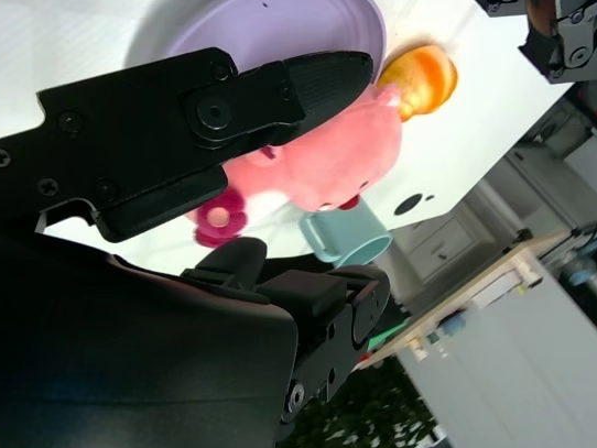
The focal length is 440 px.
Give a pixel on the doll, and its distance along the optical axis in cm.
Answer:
(336, 162), 31.0 cm

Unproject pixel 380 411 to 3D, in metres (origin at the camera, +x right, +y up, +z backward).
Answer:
(0.918, -2.093, -4.858)

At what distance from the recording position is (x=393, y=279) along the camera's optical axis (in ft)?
7.67

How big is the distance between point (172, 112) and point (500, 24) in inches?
18.34

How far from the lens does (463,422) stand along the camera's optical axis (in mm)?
2586

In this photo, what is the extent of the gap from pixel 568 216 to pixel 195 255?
2164 millimetres

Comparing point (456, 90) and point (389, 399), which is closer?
point (456, 90)

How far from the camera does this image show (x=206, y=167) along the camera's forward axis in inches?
3.51

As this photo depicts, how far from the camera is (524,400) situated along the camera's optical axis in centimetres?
230.7

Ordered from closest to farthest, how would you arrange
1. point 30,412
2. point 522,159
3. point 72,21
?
point 30,412 < point 72,21 < point 522,159

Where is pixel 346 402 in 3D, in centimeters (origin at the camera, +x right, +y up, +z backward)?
(52.7, -195.9, -478.6)

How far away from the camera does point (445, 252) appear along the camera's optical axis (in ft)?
6.88

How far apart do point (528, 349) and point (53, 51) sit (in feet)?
8.29

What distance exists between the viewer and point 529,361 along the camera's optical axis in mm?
2254

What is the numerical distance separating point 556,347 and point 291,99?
2.52 m

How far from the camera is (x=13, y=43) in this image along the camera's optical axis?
23.1 cm

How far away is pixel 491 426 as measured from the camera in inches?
97.01

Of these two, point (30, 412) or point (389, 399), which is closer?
point (30, 412)
